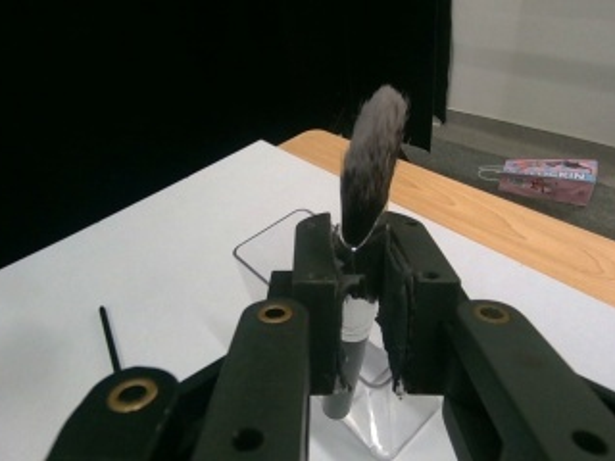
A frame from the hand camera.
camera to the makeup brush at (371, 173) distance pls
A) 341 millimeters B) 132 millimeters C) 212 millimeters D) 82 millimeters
D) 82 millimeters

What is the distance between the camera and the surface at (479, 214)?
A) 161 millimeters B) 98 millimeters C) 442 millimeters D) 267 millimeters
C) 442 millimeters

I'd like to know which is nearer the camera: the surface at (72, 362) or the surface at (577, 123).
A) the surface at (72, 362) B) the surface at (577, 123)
A) the surface at (72, 362)

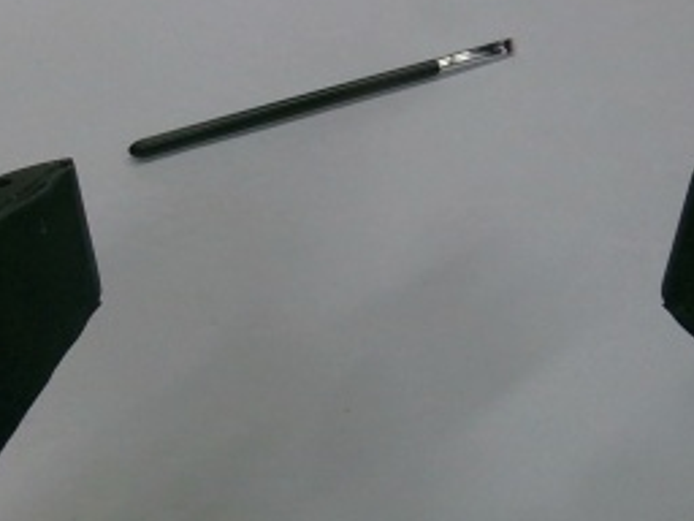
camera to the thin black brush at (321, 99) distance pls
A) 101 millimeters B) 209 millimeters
B) 209 millimeters

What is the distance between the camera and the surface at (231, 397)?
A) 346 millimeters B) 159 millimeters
B) 159 millimeters

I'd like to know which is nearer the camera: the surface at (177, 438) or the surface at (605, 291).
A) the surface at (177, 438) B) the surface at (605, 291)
A) the surface at (177, 438)

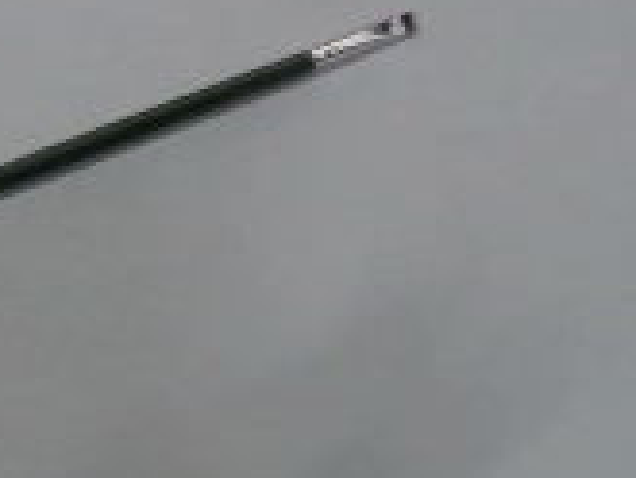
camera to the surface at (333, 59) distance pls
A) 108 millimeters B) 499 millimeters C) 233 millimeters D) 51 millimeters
C) 233 millimeters

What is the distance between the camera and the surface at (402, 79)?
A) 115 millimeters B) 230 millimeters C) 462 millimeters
B) 230 millimeters

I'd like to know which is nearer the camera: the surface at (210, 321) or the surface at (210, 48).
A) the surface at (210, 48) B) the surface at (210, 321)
B) the surface at (210, 321)

